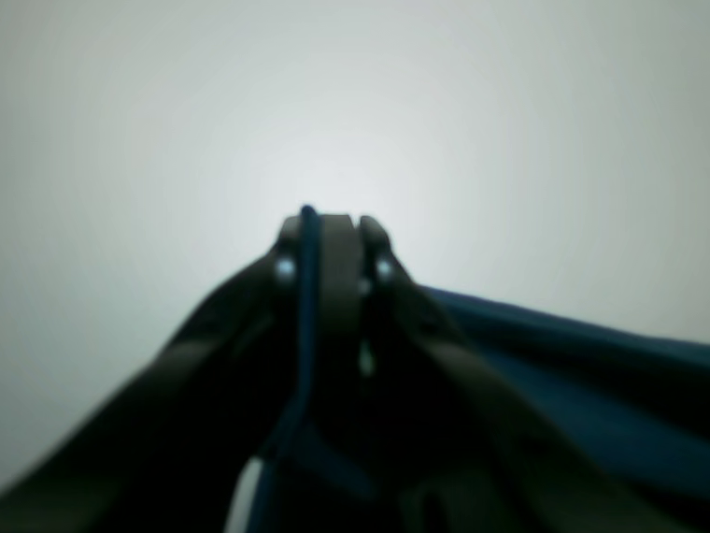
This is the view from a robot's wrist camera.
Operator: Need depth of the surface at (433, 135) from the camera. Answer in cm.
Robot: It's roughly 24 centimetres from the lens.
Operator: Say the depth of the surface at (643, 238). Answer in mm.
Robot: That's 215 millimetres.
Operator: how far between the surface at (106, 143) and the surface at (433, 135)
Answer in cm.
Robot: Roughly 15 centimetres in a straight line.
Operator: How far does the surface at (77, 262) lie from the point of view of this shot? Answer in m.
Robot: It's 0.21 metres away.
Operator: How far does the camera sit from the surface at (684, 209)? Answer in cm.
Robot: 22 centimetres from the camera.
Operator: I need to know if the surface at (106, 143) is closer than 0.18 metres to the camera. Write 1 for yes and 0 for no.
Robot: 0
